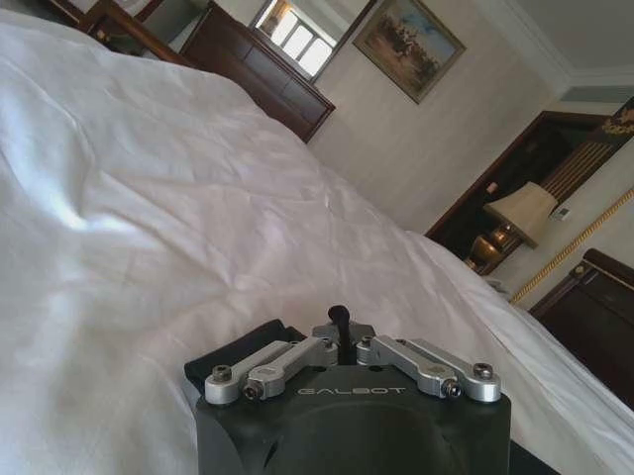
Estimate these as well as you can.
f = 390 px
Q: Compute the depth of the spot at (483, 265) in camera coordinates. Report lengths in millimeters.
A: 2679 mm
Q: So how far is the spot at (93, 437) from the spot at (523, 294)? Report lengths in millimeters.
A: 2683 mm
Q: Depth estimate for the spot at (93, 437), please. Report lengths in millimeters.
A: 167 mm
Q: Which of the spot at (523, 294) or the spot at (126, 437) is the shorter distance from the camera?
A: the spot at (126, 437)
